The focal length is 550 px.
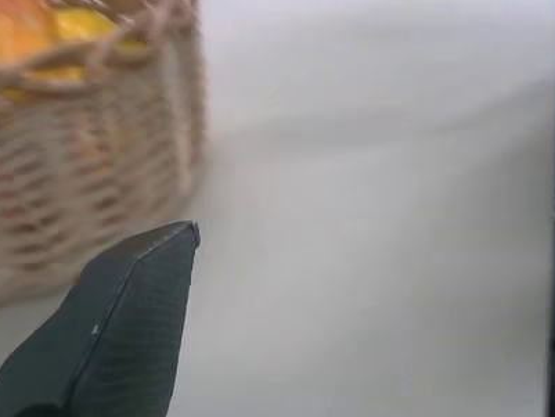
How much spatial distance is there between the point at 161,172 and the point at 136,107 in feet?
0.118

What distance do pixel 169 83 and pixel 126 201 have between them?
5.3cm

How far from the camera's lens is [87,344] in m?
0.063

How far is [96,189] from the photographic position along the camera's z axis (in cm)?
22.4

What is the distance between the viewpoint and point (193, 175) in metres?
0.266

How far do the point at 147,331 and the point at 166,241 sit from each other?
0.055 feet

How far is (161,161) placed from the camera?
0.239 m

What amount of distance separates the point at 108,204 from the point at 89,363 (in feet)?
0.583

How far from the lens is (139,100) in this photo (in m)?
0.215

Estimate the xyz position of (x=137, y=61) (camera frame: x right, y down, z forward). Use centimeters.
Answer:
(-5.2, -5.5, 20.6)

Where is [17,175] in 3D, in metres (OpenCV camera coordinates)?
(-0.094, -0.012, 0.206)

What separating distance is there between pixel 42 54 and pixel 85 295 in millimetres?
140

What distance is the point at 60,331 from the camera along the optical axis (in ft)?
0.217

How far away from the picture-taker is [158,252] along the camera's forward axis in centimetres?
8.5

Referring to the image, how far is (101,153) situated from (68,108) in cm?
2.4

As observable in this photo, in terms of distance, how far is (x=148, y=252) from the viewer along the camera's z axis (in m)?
0.082

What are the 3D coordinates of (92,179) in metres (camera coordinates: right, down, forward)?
(-0.072, -0.012, 0.221)

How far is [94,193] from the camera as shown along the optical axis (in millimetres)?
225
